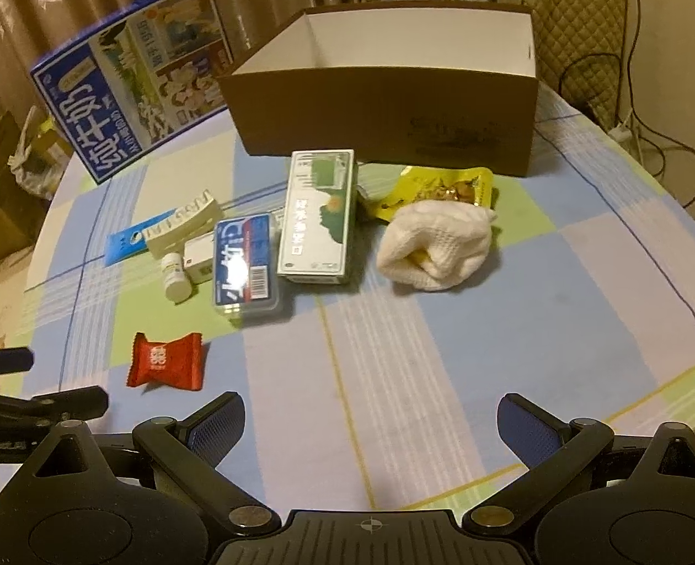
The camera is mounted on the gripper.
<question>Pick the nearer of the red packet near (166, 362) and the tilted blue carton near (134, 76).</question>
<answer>The red packet</answer>
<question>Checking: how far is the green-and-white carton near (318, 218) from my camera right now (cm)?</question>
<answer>34.1 centimeters</answer>
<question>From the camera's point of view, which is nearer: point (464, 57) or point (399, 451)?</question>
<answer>Point (399, 451)</answer>
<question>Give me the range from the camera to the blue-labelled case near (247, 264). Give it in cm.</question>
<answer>33.4 centimeters</answer>
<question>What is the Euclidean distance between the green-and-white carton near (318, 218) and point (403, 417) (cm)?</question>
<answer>17.3 centimeters</answer>
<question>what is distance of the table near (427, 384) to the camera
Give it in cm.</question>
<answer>28.5 centimeters</answer>
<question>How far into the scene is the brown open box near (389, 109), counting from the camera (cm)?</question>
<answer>38.7 centimeters</answer>
